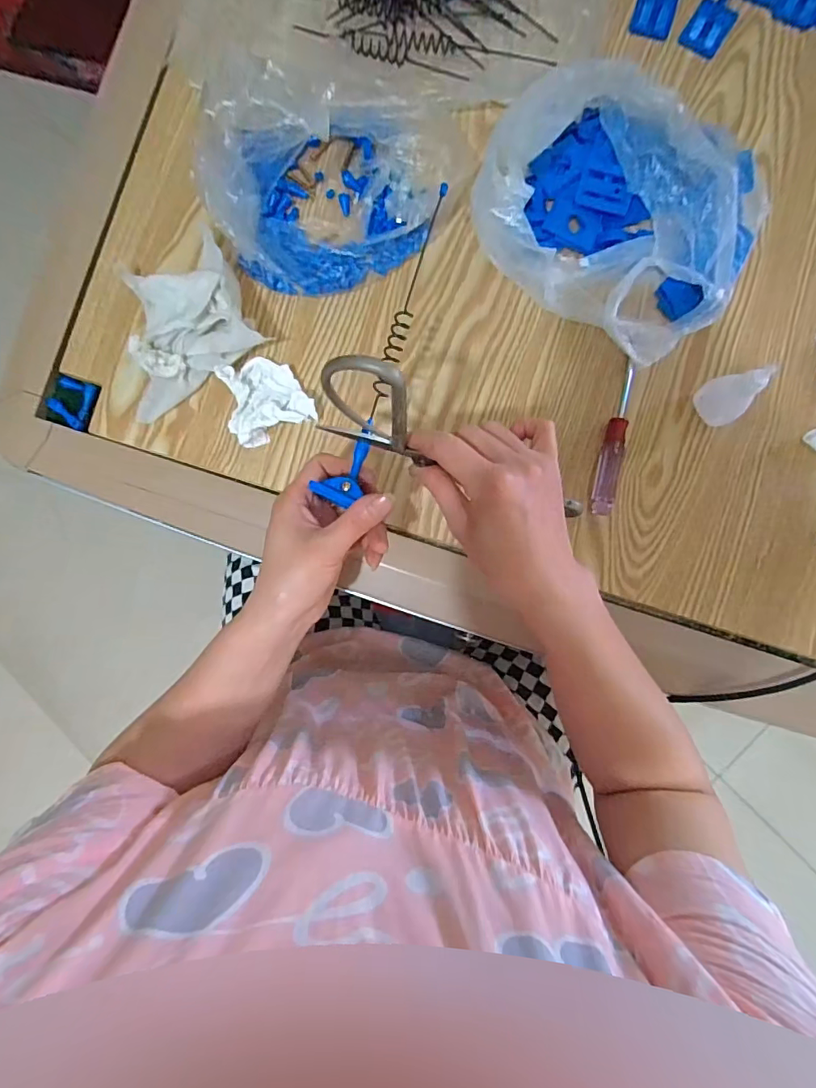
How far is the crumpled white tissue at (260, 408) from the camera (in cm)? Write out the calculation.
Edges: (228, 429), (314, 401)
Actual size ~ 7.4 cm
Size in the image = sqrt((314 - 228)**2 + (429 - 401)**2) = 90 px
Focal length ~ 500 px
Distance from the camera = focal length * actual size / size in the image = 500 * 7.4 / 90 = 41.1 cm
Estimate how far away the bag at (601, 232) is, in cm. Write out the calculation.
Edges: (496, 125), (735, 290)
Actual size ~ 22.3 cm
Size in the image = sqrt((735 - 496)**2 + (290 - 125)**2) = 290 px
Distance from the camera = focal length * actual size / size in the image = 500 * 22.3 / 290 = 38.4 cm
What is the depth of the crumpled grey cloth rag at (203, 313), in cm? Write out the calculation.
Edges: (137, 411), (265, 339)
Actual size ~ 12.2 cm
Size in the image = sqrt((265 - 137)**2 + (411 - 339)**2) = 147 px
Distance from the camera = focal length * actual size / size in the image = 500 * 12.2 / 147 = 41.5 cm
